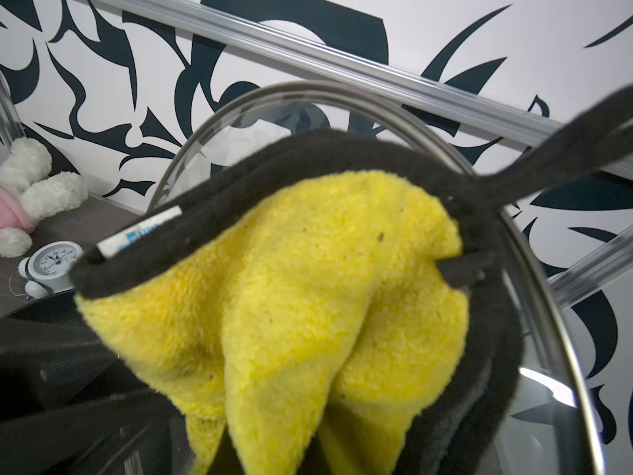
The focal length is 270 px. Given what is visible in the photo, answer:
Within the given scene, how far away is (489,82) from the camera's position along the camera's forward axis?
1.287ft

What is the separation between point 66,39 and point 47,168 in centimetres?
24.2

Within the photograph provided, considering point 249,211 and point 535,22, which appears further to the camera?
point 535,22

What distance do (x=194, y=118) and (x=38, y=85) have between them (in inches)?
13.02

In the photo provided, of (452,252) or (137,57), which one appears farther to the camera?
(137,57)

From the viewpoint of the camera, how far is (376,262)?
0.218 ft

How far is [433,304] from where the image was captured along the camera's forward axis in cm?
7.1

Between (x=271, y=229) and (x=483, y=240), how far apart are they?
52 millimetres

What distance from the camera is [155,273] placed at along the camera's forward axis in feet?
0.185

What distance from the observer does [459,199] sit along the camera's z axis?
0.225ft

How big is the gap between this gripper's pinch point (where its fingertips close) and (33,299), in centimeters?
57.3

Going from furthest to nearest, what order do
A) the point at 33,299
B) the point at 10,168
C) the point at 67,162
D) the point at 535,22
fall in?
the point at 67,162 → the point at 10,168 → the point at 33,299 → the point at 535,22

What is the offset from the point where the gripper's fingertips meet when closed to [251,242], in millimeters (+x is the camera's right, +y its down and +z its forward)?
(-9, -50, -25)

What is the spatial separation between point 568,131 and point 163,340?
0.106 m

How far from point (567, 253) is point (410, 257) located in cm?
62.6

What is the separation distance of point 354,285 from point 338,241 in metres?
0.011

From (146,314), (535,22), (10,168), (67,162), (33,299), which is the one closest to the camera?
(146,314)

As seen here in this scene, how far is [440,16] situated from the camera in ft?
1.171

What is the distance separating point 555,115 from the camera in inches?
15.87

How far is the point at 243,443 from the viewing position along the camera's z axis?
0.056 m

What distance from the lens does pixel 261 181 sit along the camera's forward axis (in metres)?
0.067

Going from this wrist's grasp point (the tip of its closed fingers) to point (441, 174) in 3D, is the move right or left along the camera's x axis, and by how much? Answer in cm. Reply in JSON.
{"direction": "right", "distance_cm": 3.8}

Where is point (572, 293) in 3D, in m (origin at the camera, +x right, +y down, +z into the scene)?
(0.460, 0.095, 0.559)

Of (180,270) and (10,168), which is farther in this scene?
(10,168)

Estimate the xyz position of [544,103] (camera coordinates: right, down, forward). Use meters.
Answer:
(0.295, -0.164, 0.398)

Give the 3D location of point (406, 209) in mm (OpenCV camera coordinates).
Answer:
(21, -6, 68)

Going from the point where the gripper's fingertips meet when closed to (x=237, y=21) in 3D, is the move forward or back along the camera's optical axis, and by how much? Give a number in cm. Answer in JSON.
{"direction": "forward", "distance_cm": 26.5}
